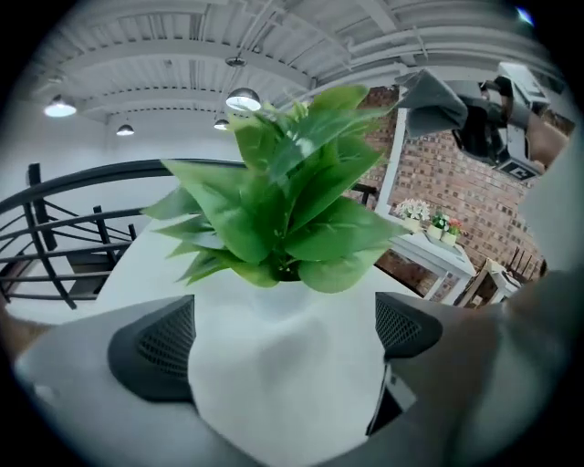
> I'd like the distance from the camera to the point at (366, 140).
~146.3 centimetres
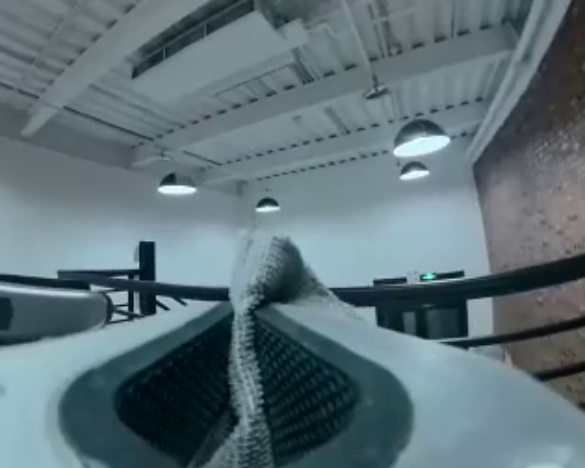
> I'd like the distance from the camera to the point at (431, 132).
~211.6 centimetres
